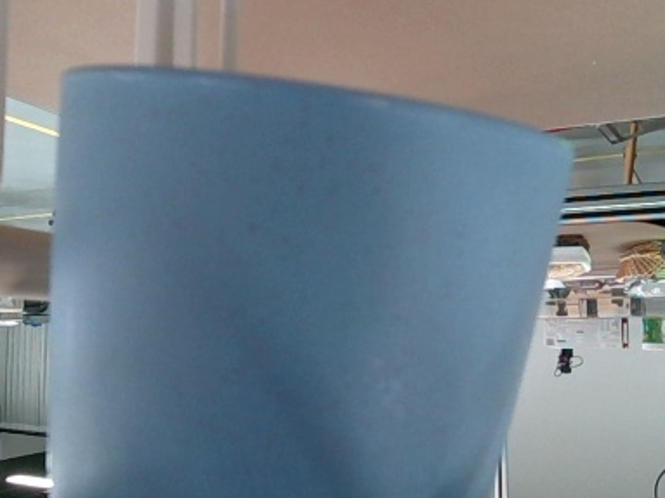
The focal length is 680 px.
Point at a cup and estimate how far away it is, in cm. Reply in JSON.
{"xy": [276, 377], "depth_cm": 8.1}
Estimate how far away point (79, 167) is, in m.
0.086
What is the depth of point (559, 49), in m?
0.435
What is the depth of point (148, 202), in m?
0.079
